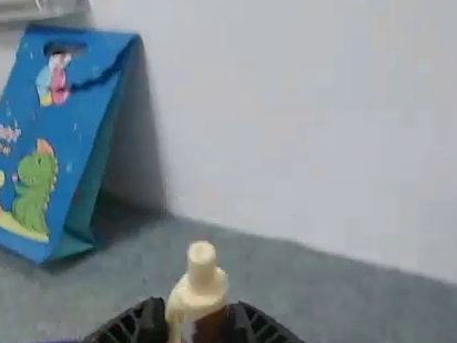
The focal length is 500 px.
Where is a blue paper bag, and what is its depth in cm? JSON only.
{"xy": [58, 138], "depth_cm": 54.9}
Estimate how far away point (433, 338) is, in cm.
37.5
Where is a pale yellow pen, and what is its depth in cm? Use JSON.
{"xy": [200, 283], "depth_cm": 11.2}
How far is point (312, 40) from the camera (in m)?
0.420
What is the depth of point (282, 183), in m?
0.499
